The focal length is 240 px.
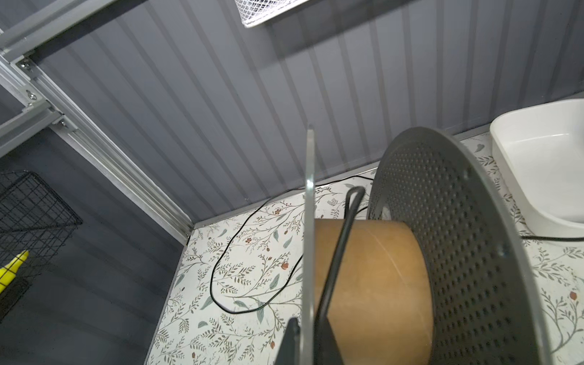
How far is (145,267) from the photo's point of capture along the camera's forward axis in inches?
23.30

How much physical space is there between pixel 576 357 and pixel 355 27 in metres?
0.513

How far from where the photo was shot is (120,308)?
509 millimetres

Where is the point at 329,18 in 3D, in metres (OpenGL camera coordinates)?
(0.065, 0.261, -0.424)

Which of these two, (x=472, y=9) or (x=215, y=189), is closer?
(x=472, y=9)

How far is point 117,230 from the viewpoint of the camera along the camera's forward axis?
21.90 inches

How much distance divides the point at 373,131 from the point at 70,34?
584 mm

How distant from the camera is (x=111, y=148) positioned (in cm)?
57.0

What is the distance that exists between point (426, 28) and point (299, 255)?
1.490 ft

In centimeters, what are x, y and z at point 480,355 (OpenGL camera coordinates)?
(6.5, -5.6, -7.8)

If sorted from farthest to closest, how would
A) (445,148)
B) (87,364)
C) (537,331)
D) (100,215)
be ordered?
(100,215) > (87,364) > (445,148) > (537,331)

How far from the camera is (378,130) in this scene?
554 mm

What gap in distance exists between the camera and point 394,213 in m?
0.156

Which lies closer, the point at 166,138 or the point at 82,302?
the point at 82,302

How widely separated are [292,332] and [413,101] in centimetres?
54.4

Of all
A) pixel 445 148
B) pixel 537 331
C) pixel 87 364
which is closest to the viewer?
pixel 537 331

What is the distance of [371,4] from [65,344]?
727 mm

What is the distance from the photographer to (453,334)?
0.091 metres

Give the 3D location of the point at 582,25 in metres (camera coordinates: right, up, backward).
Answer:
(0.529, 0.266, -0.421)

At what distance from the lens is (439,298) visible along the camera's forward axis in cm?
10.3

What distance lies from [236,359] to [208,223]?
0.351m

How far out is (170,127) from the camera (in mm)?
552

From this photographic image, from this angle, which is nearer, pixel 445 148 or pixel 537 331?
pixel 537 331
